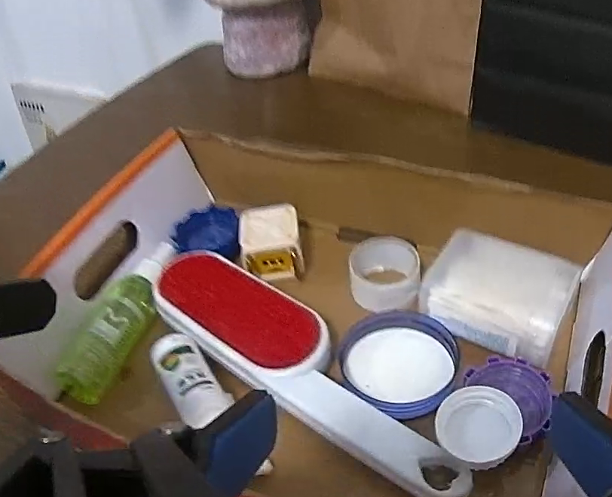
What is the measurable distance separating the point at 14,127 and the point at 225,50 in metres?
1.030

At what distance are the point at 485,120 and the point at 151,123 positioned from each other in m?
0.348

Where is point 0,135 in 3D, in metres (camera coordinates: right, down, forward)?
(-0.926, -0.332, 1.474)

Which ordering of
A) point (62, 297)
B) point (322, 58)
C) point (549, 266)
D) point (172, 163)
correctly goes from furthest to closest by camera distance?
point (322, 58)
point (172, 163)
point (62, 297)
point (549, 266)

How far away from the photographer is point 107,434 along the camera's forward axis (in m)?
0.225

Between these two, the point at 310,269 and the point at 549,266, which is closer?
the point at 549,266

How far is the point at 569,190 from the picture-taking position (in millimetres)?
423

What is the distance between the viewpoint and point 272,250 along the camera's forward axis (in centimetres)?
36.0

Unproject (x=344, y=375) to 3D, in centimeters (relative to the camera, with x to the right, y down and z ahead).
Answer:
(1.9, 6.8, 29.6)

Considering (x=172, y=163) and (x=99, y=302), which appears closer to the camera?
(x=99, y=302)

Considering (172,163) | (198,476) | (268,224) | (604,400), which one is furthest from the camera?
(172,163)

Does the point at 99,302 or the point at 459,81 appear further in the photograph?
the point at 459,81

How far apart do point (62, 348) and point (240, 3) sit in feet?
1.351

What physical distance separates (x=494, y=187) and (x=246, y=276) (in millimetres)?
161

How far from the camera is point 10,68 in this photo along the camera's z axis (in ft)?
3.950

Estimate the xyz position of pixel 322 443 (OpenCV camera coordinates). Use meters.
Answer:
(0.006, 0.102, 0.284)

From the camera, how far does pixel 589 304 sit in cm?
29.8

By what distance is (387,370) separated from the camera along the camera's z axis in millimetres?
308

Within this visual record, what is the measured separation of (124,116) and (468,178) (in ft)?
1.425

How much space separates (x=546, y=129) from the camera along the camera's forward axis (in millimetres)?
466

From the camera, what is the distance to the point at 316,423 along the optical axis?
0.898ft

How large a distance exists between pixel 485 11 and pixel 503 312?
0.944 ft

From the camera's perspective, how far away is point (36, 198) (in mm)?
511
